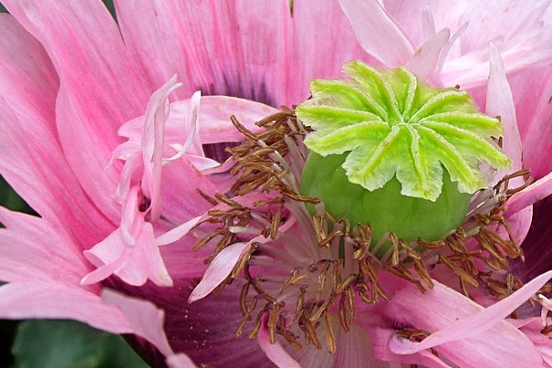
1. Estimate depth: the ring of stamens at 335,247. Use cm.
19.7
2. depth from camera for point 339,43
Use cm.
20.4
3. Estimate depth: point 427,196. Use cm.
18.3
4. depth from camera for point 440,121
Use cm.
18.7
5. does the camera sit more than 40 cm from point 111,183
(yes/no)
No.
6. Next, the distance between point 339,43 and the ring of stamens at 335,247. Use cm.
2.6
